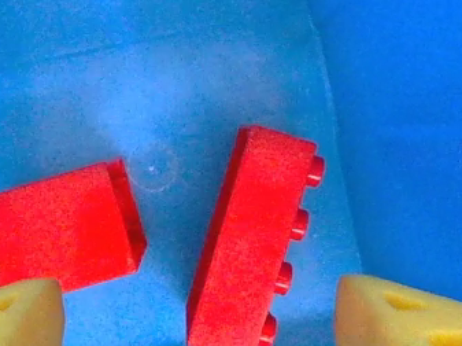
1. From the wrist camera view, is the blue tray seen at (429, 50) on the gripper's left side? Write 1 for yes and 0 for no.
0
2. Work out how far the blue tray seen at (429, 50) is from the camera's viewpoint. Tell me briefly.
Looks like 10.8 cm.
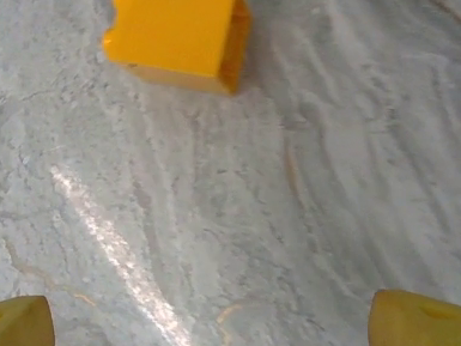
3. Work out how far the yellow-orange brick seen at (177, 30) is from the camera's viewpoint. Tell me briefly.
Looks like 14.8 cm.
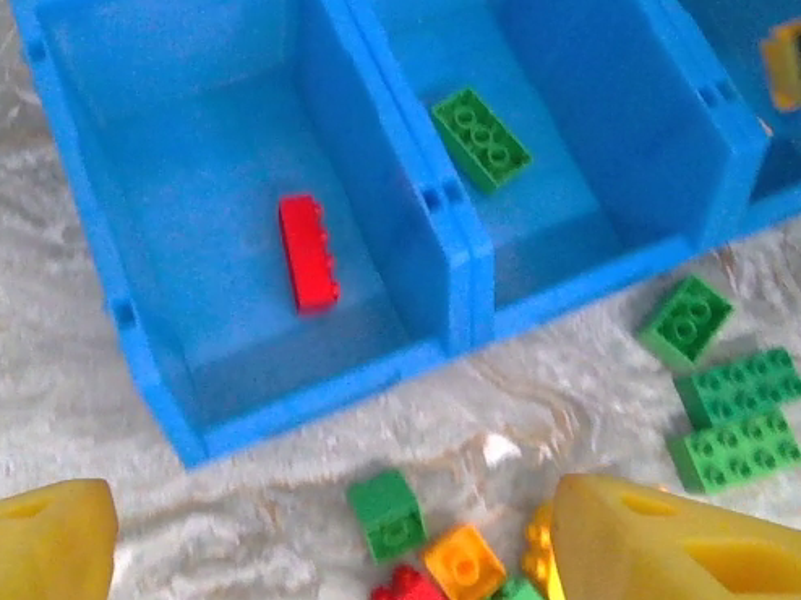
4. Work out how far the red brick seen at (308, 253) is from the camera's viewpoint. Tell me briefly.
Looks like 35.6 cm.
